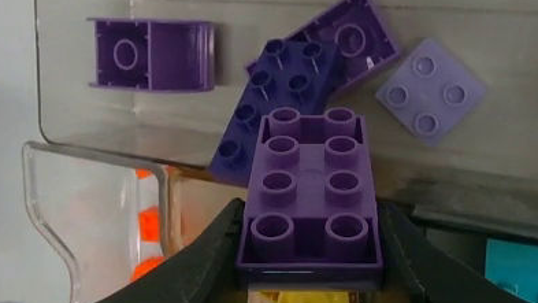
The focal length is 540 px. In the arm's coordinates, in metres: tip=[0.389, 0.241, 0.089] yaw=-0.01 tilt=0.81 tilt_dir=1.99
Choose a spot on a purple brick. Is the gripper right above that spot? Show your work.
Purple brick: pixel (311, 187)
Where the gripper would land: (310, 213)
Offset right in the image ≈ 0.004 m
Offset up in the image ≈ 0.009 m
Image right, in the arm's axes = (cos(yaw), sin(yaw)) = (cos(-0.01), sin(-0.01)) = (1.000, -0.010)
Image up, in the arm's axes = (-sin(yaw), cos(yaw)) = (0.010, 1.000)
Move = offset right × image right + offset up × image up = 0.004 × (1.000, -0.010) + 0.009 × (0.010, 1.000) = (0.004, 0.009) m
Goal = tip + move = (0.389, 0.241) + (0.004, 0.009) = (0.393, 0.250) m
Distance to move = √(0.004² + 0.009²) = 0.010 m
Lined up (within 0.02 m)? 0.010 < 0.02, so yes
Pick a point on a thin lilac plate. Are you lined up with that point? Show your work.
Thin lilac plate: pixel (427, 89)
Where the gripper would land: (310, 213)
Offset right in the image ≈ 0.016 m
Offset up in the image ≈ 0.030 m
Image right, in the arm's axes = (cos(yaw), sin(yaw)) = (cos(-0.01), sin(-0.01)) = (1.000, -0.010)
Image up, in the arm's axes = (-sin(yaw), cos(yaw)) = (0.010, 1.000)
Move = offset right × image right + offset up × image up = 0.016 × (1.000, -0.010) + 0.030 × (0.010, 1.000) = (0.016, 0.030) m
Goal = tip + move = (0.389, 0.241) + (0.016, 0.030) = (0.405, 0.271) m
Distance to move = √(0.016² + 0.030²) = 0.034 m
Lined up (within 0.02 m)? 0.034 ≥ 0.02, so no
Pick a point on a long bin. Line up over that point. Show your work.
Long bin: pixel (530, 15)
Where the gripper would land: (310, 213)
Offset right in the image ≈ 0.052 m
Offset up in the image ≈ 0.059 m
Image right, in the arm's axes = (cos(yaw), sin(yaw)) = (cos(-0.01), sin(-0.01)) = (1.000, -0.010)
Image up, in the arm's axes = (-sin(yaw), cos(yaw)) = (0.010, 1.000)
Move = offset right × image right + offset up × image up = 0.052 × (1.000, -0.010) + 0.059 × (0.010, 1.000) = (0.053, 0.058) m
Goal = tip + move = (0.389, 0.241) + (0.053, 0.058) = (0.442, 0.299) m
Distance to move = √(0.053² + 0.058²) = 0.079 m
Lined up before the move (within 0.02 m)? 0.079 ≥ 0.02, so no
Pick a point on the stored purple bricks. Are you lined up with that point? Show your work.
Stored purple bricks: pixel (154, 52)
Where the gripper would land: (310, 213)
Offset right in the image ≈ -0.096 m
Offset up in the image ≈ 0.046 m
Image right, in the arm's axes = (cos(yaw), sin(yaw)) = (cos(-0.01), sin(-0.01)) = (1.000, -0.010)
Image up, in the arm's axes = (-sin(yaw), cos(yaw)) = (0.010, 1.000)
Move = offset right × image right + offset up × image up = -0.096 × (1.000, -0.010) + 0.046 × (0.010, 1.000) = (-0.096, 0.047) m
Goal = tip + move = (0.389, 0.241) + (-0.096, 0.047) = (0.293, 0.288) m
Distance to move = √((-0.096)² + 0.047²) = 0.107 m
Lined up (within 0.02 m)? 0.107 ≥ 0.02, so no
